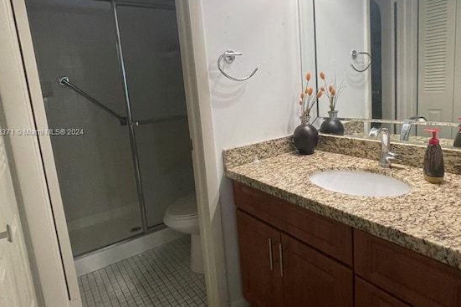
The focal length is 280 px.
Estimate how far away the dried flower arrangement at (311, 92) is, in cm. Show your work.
Opposite edges: (311, 75), (300, 117)
Actual span ≈ 25.5 cm
Apparent span = sqrt((311 - 300)^2 + (117 - 75)^2) = 43 px
Depth = focal length * actual span / apparent span = 280 * 25.5 / 43 = 166.0 cm
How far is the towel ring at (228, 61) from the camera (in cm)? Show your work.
Opposite edges: (221, 53), (250, 79)
Actual span ≈ 18.3 cm
Apparent span = sqrt((250 - 221)^2 + (79 - 53)^2) = 39 px
Depth = focal length * actual span / apparent span = 280 * 18.3 / 39 = 131.4 cm
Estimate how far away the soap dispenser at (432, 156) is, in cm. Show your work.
Opposite edges: (434, 128), (434, 184)
Actual span ≈ 19.7 cm
Apparent span = 184 - 128 = 56 px
Depth = focal length * actual span / apparent span = 280 * 19.7 / 56 = 98.5 cm
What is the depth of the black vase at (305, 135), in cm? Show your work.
Opposite edges: (305, 115), (305, 155)
Actual span ≈ 21.0 cm
Apparent span = 155 - 115 = 40 px
Depth = focal length * actual span / apparent span = 280 * 21.0 / 40 = 147.0 cm
